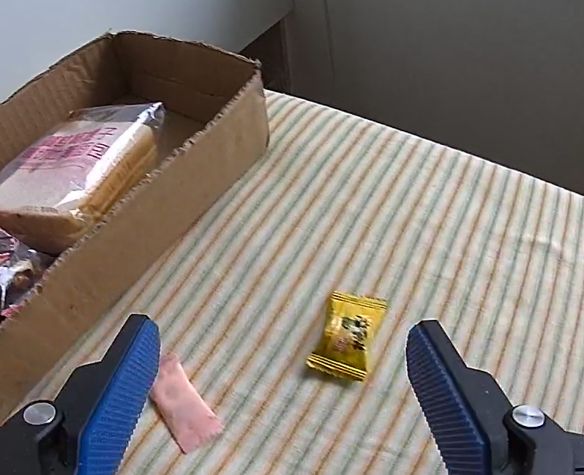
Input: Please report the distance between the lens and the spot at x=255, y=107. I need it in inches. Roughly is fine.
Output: Roughly 10 in from the viewpoint.
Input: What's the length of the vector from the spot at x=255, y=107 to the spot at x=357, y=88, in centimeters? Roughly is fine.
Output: roughly 55 cm
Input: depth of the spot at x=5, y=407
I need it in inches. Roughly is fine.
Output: The spot at x=5, y=407 sits about 7 in away.
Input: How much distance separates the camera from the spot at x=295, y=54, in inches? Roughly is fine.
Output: I'd say 31 in.
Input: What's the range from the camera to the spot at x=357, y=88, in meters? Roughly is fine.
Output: 0.76 m, roughly.
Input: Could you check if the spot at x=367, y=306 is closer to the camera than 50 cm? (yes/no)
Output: yes
